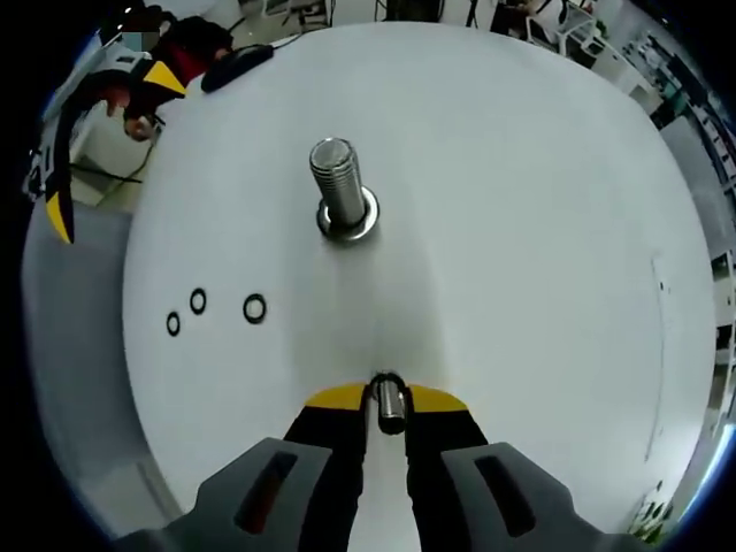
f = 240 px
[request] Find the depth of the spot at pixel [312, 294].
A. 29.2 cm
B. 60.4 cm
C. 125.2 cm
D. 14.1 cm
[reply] D
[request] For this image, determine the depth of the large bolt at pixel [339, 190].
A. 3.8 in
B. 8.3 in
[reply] A
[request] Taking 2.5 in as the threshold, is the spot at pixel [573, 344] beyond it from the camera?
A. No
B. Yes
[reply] B
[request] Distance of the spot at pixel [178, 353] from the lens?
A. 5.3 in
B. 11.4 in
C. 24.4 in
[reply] A
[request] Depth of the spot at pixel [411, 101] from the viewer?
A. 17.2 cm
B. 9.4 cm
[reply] A
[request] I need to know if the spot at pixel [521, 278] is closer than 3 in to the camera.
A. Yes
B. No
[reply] B
